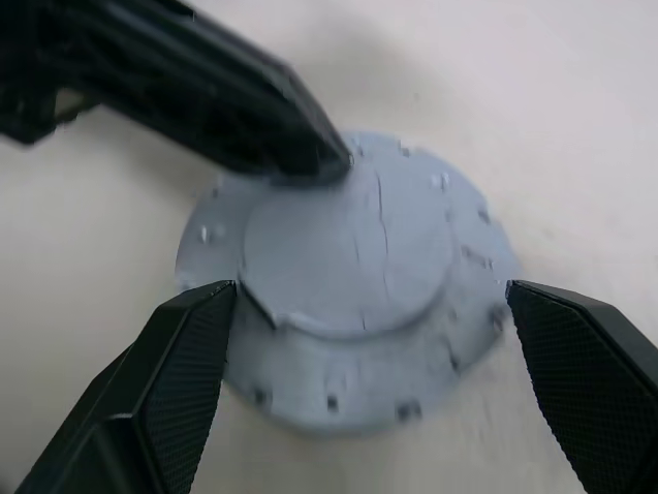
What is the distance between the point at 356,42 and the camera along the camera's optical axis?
193 mm

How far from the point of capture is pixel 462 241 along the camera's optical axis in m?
0.112

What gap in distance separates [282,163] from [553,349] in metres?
0.077

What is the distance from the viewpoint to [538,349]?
0.085 metres

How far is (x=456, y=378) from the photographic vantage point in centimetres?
9.5

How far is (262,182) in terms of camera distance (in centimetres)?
11.8

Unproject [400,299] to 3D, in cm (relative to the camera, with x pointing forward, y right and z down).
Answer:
(9.9, 1.7, 1.3)

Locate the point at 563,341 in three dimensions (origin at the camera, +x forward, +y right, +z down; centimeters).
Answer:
(7.7, 4.5, 1.8)

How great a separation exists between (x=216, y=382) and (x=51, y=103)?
7.8cm

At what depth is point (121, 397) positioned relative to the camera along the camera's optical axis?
57mm

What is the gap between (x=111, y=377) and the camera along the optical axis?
6.2cm

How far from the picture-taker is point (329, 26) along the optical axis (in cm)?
19.8

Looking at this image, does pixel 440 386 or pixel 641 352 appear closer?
pixel 641 352

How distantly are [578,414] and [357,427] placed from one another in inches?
1.71

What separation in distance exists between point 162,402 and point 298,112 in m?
0.069

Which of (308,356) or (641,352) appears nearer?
(641,352)

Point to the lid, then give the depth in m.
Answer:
(350, 279), 0.102 m

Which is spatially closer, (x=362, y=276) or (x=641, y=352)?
(x=641, y=352)
